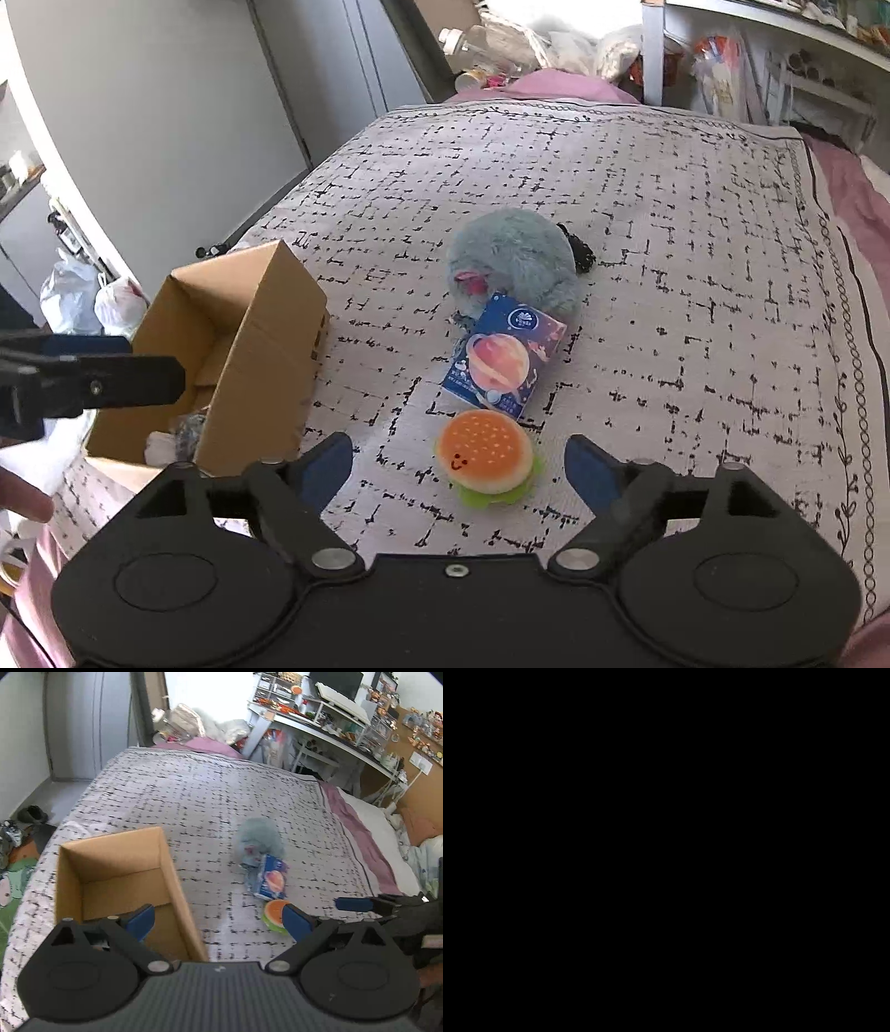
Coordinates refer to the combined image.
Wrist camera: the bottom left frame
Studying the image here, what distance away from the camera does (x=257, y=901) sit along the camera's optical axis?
1.099ft

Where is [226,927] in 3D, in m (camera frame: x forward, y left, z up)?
(0.302, -0.012, -0.107)

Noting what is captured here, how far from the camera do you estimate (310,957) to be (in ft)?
0.208

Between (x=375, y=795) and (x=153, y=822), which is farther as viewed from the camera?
(x=375, y=795)

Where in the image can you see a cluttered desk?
(327, 727)

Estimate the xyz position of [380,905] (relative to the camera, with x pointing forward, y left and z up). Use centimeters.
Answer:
(18.8, -19.3, -5.9)

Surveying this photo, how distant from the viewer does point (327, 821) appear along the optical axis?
1.887 feet

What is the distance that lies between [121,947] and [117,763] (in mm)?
649

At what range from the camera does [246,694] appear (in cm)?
89.5

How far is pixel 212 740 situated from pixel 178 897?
30.79 inches

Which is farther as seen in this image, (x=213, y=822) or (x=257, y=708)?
(x=257, y=708)

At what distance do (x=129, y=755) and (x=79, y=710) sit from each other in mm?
883

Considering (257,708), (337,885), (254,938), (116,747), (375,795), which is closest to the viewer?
(254,938)

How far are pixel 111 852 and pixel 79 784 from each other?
1399 mm

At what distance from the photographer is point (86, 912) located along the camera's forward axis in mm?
258

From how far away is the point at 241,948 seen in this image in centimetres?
28.0

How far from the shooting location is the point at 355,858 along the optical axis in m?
0.494

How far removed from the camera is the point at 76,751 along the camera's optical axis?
1.056 m
